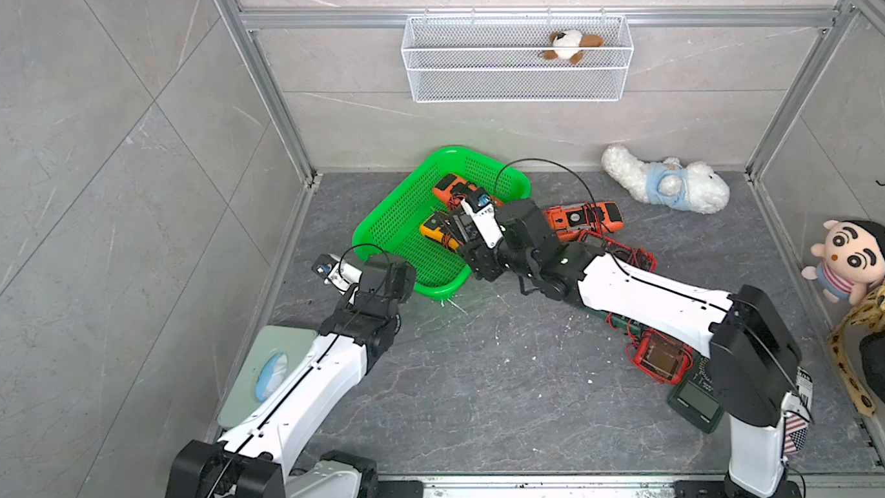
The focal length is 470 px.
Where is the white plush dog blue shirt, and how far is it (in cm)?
(671, 183), 103.2 cm
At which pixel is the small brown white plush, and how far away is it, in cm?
(565, 44), 88.3 cm
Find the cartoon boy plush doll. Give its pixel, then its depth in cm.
(853, 254), 82.8 cm
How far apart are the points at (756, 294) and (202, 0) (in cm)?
100.9
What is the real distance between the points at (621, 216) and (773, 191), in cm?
45.3
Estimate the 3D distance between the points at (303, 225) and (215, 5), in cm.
49.5
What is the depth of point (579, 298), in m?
0.625
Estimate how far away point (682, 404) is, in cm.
83.0
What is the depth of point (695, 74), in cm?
105.1
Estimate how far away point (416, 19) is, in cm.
91.3
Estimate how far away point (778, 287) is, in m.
1.013
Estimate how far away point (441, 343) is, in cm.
92.9
